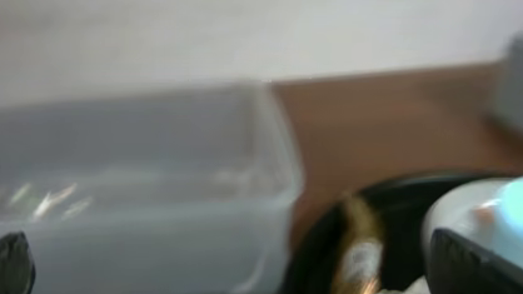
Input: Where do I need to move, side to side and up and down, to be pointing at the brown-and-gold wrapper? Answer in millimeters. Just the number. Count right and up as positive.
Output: +82, -151
